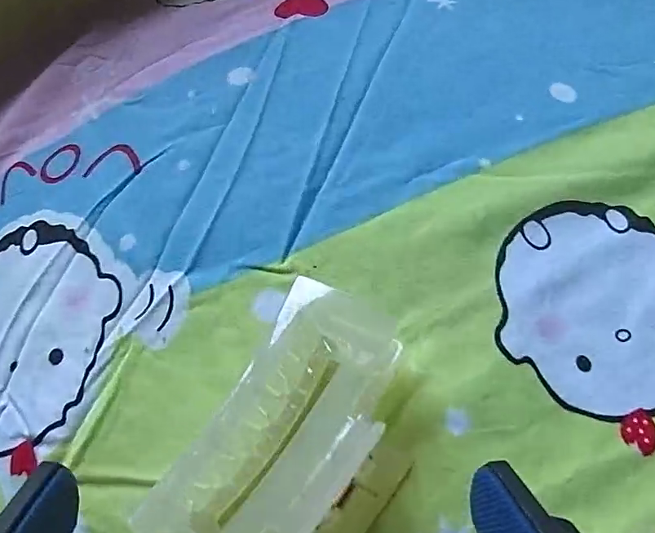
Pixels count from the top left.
Q: distance the surface at (434, 43) and the surface at (617, 252)
Measure in centimetres. Roughly is fine.
A: 11 cm
Q: Find the translucent pale yellow plastic box and give the pixel.
A: (280, 431)
Q: Give me the depth of the surface at (553, 31). Measure in centimetres. Roughly is fine.
A: 19 cm
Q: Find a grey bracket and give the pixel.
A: not found
